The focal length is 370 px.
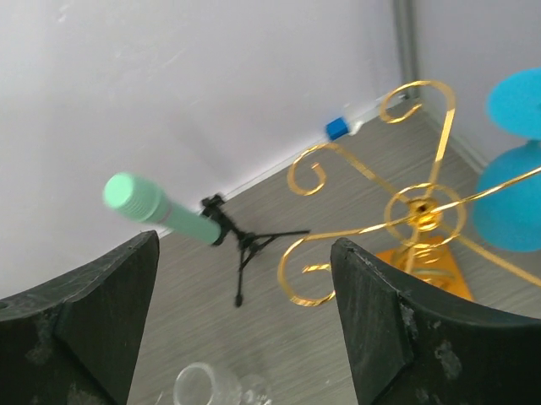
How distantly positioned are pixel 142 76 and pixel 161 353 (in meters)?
0.502

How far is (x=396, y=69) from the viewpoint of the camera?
2.408 ft

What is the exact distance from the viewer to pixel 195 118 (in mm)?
657

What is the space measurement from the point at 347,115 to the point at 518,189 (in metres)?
0.481

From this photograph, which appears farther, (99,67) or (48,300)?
(99,67)

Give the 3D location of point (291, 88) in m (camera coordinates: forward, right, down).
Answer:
(0.679, 0.037, -0.212)

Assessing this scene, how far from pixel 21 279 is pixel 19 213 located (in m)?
0.223

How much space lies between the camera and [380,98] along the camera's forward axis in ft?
2.546

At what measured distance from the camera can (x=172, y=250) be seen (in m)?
0.796

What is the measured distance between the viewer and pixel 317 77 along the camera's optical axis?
0.684m

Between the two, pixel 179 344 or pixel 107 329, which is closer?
pixel 107 329

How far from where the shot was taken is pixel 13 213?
2.181ft

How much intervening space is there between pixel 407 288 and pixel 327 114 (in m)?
0.703

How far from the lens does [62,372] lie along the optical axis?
0.073 m

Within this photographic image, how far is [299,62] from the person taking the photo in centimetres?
64.5

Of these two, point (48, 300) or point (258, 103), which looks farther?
point (258, 103)

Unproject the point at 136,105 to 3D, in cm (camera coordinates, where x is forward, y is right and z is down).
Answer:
(59.5, -22.4, -16.3)
